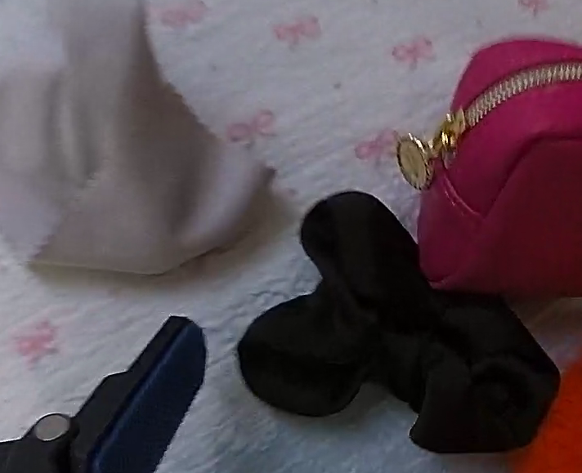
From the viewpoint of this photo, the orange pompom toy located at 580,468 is 10.2 cm away.
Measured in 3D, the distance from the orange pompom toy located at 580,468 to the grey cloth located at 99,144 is 15.9 cm.
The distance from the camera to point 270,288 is 15.3 cm.
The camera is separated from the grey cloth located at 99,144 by 14.2 cm.
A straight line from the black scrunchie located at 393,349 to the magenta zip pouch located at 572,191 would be 6.0 cm long.
